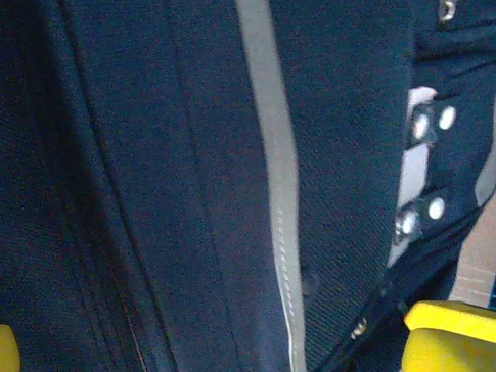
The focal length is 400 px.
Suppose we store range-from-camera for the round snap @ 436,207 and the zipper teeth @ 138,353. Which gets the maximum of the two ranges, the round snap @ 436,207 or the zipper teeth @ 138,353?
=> the round snap
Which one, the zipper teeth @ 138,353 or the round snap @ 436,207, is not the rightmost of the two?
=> the zipper teeth
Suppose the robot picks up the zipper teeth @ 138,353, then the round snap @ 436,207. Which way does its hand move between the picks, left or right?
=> right
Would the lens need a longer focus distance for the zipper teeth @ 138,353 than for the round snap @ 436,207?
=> no
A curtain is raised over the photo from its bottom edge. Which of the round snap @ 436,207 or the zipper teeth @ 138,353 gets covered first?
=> the zipper teeth
